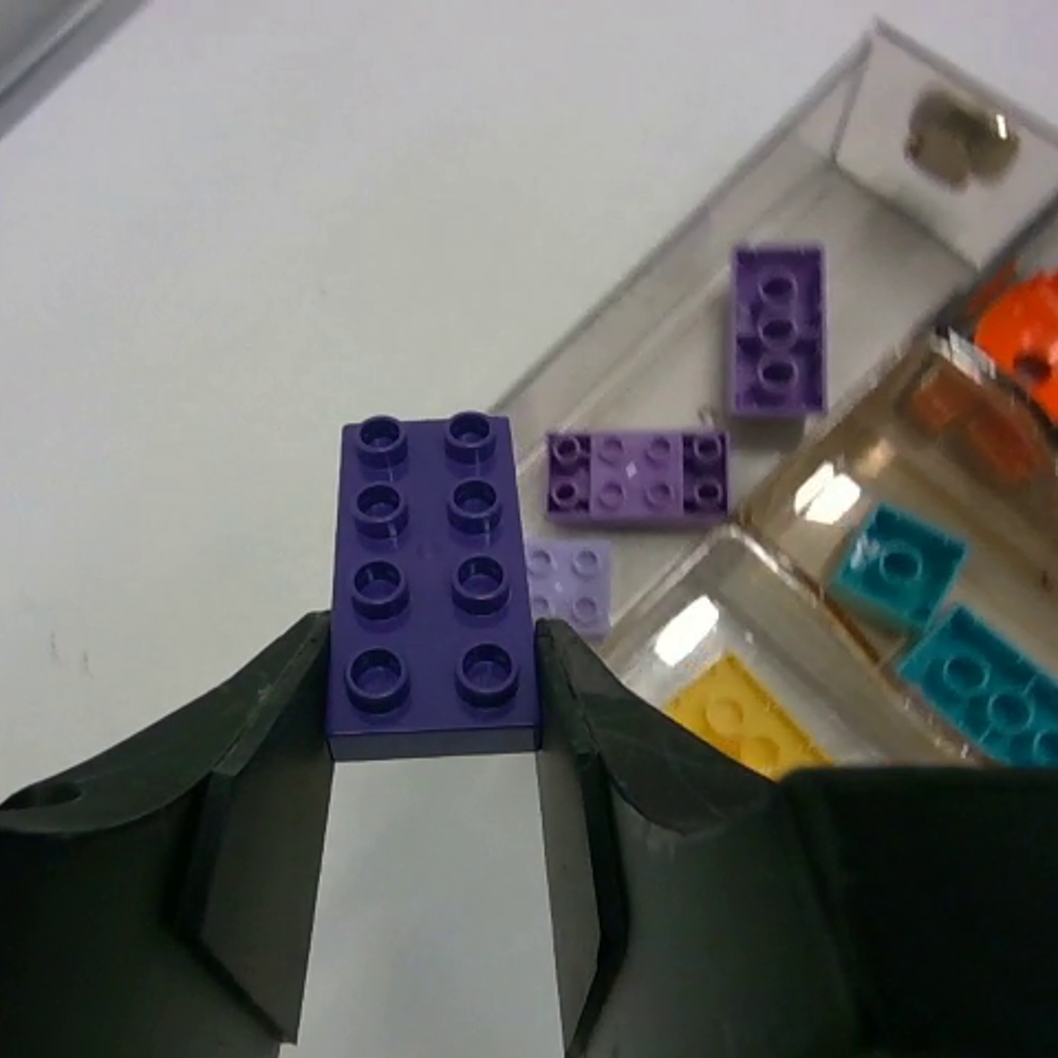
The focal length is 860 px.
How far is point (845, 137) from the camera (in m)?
0.319
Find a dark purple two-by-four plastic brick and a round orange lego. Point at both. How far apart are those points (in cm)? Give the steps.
Dark purple two-by-four plastic brick: pixel (646, 479), depth ≈ 29.6 cm
Round orange lego: pixel (1043, 331), depth ≈ 29.1 cm
Offset in the image plane ≈ 14.4 cm
Depth offset = 29.6 - 29.1 = 0.5 cm
Distance = √(offset in the image plane² + depth offset²) = √(14.4² + 0.5²) = 14.4 cm
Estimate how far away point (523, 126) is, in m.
0.360
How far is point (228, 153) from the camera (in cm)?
38.4
